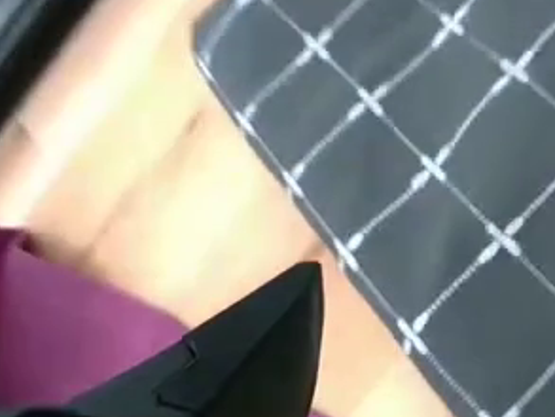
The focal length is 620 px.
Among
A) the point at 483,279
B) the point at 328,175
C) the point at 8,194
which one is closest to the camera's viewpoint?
the point at 483,279

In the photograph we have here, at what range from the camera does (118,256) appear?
0.833 feet

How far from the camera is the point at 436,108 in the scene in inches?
6.81

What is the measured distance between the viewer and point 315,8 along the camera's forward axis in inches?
7.92

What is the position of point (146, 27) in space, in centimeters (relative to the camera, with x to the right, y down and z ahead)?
(-5.6, -8.0, 28.3)

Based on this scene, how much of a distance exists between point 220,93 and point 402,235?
0.282 feet

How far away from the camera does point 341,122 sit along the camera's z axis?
0.616 feet

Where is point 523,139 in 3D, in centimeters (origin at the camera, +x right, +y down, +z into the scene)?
(6.6, -1.9, 15.6)

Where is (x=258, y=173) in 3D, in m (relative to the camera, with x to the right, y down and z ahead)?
(-0.006, -0.013, 0.223)

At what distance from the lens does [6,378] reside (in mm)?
253

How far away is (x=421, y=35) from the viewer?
0.601 ft

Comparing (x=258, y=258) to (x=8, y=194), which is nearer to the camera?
(x=258, y=258)

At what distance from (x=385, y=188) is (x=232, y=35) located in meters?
0.081

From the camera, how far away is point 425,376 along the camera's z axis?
0.158 meters

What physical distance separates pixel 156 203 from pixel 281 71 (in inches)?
3.12

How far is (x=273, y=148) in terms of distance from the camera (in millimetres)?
199

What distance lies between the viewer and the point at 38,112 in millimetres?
312

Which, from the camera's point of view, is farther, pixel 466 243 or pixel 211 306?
pixel 211 306

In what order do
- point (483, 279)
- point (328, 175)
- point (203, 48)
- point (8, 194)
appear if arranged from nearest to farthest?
point (483, 279) → point (328, 175) → point (203, 48) → point (8, 194)

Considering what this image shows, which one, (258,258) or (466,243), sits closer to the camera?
(466,243)

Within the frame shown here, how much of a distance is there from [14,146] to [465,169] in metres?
0.232

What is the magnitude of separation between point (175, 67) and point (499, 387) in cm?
18.5

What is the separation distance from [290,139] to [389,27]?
4.7cm
